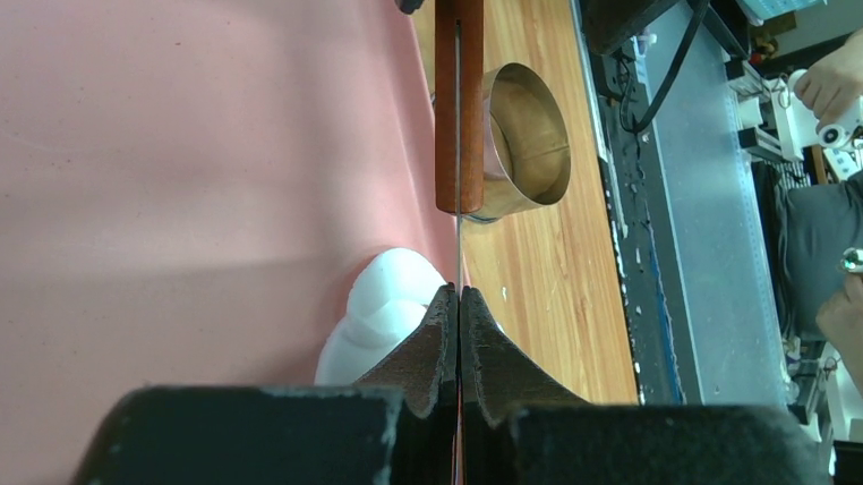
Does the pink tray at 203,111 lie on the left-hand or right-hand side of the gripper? Left!
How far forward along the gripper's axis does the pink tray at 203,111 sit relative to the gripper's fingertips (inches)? 1.6 in from the fingertips.
